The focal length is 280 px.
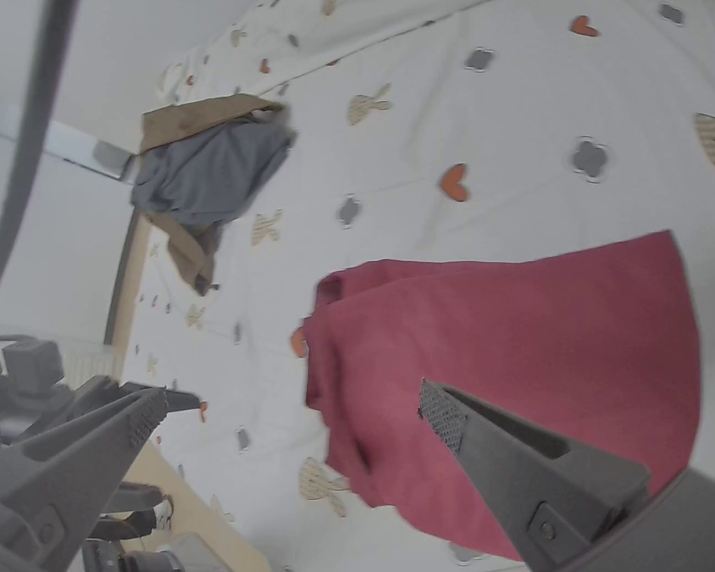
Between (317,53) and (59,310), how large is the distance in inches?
123.97

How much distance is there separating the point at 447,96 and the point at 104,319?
10.865 ft

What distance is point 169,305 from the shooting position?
638mm

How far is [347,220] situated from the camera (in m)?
0.374

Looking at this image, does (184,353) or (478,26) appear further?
(184,353)

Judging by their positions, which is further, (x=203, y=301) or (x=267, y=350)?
(x=203, y=301)

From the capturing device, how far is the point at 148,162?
41.5 centimetres

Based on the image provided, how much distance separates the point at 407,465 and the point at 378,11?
2.040ft

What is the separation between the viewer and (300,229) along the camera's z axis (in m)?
0.421

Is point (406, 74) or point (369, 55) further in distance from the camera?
point (369, 55)

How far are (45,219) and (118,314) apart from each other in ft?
4.037

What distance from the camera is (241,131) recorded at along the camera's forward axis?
43.6cm

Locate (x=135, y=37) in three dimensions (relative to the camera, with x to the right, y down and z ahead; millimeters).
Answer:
(-865, -1025, 662)

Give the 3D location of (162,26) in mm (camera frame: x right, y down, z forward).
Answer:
(-708, -1011, 656)

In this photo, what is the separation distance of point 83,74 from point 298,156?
1532 mm

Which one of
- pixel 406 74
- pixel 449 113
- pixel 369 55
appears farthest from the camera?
pixel 369 55

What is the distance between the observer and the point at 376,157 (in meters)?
0.364

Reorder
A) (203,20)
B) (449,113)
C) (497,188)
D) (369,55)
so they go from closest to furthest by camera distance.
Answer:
(497,188) < (449,113) < (369,55) < (203,20)

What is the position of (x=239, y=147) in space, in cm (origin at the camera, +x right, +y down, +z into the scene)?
(-20.4, -24.7, 44.0)

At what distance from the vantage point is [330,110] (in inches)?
17.18

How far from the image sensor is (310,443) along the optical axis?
337 millimetres

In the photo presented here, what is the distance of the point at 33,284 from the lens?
1.583m

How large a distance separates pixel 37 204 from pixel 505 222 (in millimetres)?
3412
